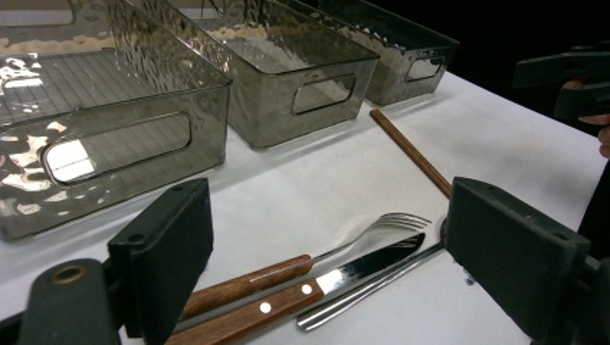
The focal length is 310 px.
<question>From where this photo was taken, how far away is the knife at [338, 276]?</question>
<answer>Around 0.204 meters.</answer>
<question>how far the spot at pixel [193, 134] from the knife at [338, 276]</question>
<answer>Around 0.141 meters.</answer>
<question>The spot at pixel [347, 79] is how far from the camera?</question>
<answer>Around 0.326 meters.</answer>
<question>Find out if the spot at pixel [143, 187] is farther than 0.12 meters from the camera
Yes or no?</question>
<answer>Yes.</answer>
